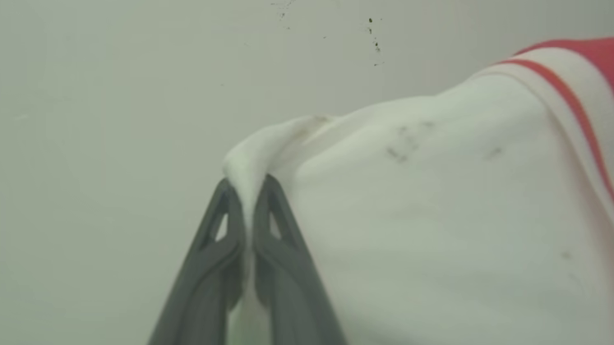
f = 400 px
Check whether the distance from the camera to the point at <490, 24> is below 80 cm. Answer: yep
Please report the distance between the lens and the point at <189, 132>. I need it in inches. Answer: I'd say 18 in.
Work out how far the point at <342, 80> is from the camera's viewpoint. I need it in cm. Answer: Close to 43 cm.
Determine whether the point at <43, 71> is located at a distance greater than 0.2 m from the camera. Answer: yep
